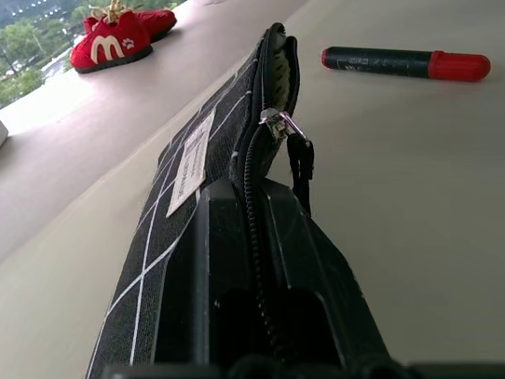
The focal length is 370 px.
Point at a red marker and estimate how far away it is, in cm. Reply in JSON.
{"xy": [414, 64], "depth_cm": 25.0}
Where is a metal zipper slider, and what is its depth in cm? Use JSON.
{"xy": [281, 126], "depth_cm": 10.0}
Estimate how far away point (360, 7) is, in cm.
41.4
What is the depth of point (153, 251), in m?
0.133
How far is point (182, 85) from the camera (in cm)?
39.7
